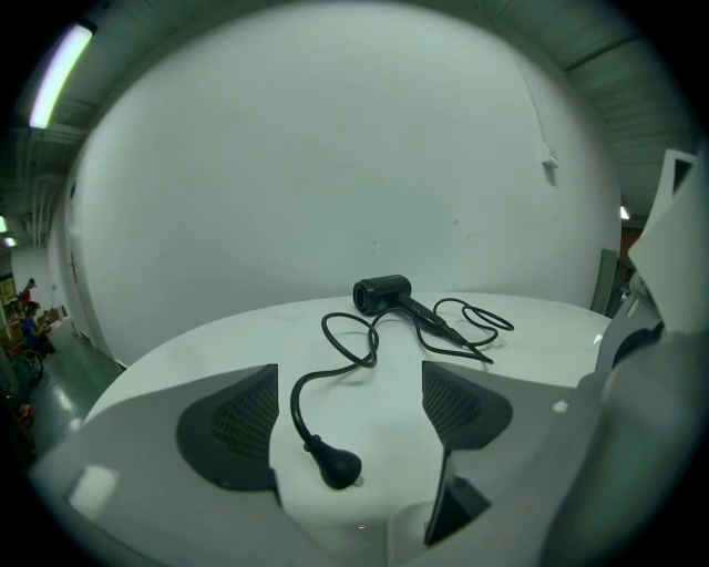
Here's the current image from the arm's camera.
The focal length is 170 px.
Prompt: Where along the depth axis is the black hair dryer at pixel (381, 294), counting from the camera, in inches?
Response: From the viewpoint of this photo, the black hair dryer at pixel (381, 294) is 12.8 inches away.

Prompt: Where along the depth axis is the point at (368, 169), counting from the camera, in inches?
Response: From the viewpoint of this photo, the point at (368, 169) is 15.6 inches away.

Prompt: Where along the depth axis is the point at (320, 174), counting from the camera, in inches?
Response: From the viewpoint of this photo, the point at (320, 174) is 15.5 inches away.

Prompt: Where along the depth axis is the point at (461, 184), counting from the camera, in inches?
Response: From the viewpoint of this photo, the point at (461, 184) is 16.1 inches away.

Prompt: Where along the depth axis is the point at (396, 291), counting from the camera, in inches?
Response: From the viewpoint of this photo, the point at (396, 291) is 13.4 inches away.

Prompt: Where along the depth axis is the point at (492, 254), counting from the camera, in inches?
Response: From the viewpoint of this photo, the point at (492, 254) is 18.2 inches away.

